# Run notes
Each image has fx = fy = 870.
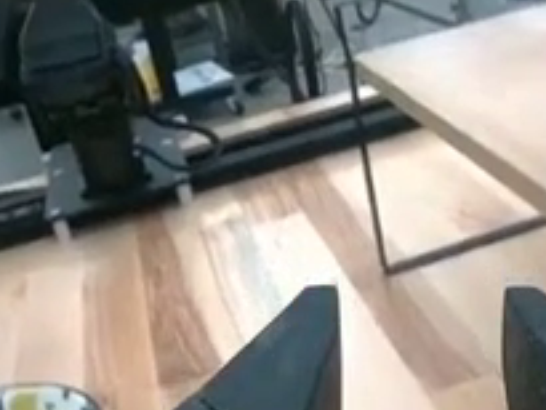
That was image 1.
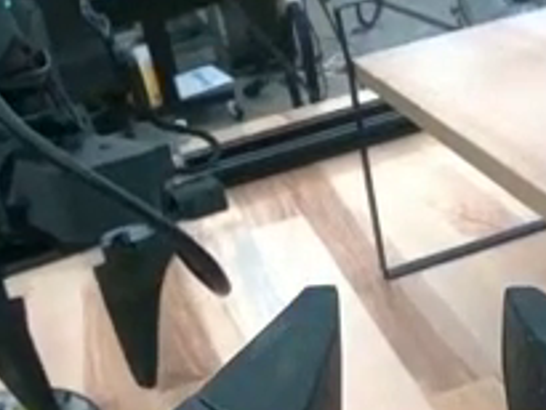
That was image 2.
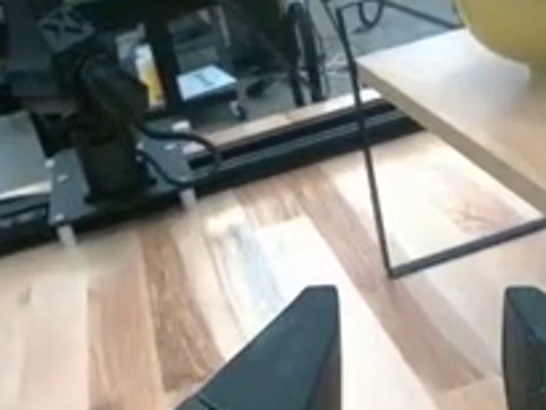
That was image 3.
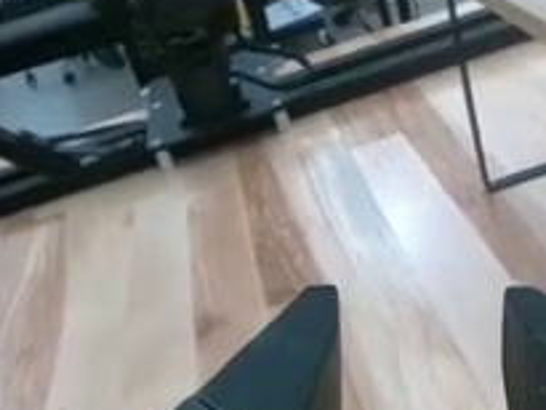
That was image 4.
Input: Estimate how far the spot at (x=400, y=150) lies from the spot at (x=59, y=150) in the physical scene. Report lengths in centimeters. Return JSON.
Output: {"answer_cm": 32.3}
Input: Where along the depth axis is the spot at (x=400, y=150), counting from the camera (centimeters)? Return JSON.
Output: {"answer_cm": 66.0}
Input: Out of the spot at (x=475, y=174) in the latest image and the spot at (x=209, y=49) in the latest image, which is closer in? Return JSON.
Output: {"answer": "spot at (x=475, y=174) in the latest image"}
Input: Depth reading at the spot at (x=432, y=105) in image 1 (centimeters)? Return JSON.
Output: {"answer_cm": 39.8}
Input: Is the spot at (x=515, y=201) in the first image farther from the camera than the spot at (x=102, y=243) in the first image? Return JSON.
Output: {"answer": false}
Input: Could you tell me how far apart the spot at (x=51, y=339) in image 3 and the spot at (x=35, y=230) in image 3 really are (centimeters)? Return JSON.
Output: {"answer_cm": 18.9}
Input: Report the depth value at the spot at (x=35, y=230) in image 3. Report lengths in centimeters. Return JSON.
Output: {"answer_cm": 77.9}
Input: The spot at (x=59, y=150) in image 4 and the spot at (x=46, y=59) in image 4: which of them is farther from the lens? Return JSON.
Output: {"answer": "spot at (x=46, y=59) in image 4"}
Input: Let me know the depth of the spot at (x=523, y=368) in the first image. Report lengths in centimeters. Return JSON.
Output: {"answer_cm": 9.3}
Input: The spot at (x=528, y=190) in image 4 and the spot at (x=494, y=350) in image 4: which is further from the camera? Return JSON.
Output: {"answer": "spot at (x=528, y=190) in image 4"}
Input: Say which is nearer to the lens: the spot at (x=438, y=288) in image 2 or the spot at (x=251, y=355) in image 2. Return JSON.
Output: {"answer": "spot at (x=251, y=355) in image 2"}
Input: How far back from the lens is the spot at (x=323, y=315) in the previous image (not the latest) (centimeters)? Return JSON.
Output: {"answer_cm": 9.7}
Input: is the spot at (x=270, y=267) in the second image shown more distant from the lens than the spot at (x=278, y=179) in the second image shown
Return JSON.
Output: {"answer": false}
